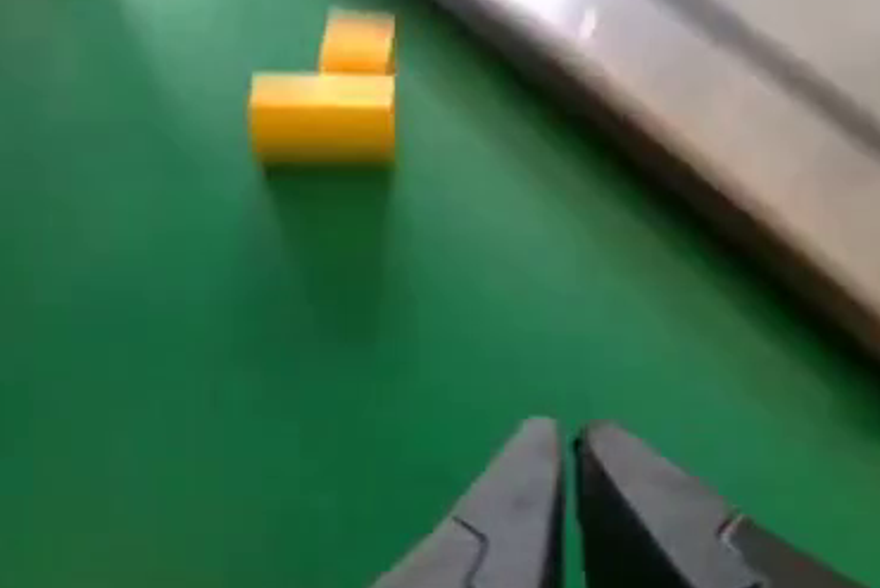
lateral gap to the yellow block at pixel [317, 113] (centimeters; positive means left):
9
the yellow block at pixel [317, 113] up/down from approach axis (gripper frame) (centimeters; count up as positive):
2
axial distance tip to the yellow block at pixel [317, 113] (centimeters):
23
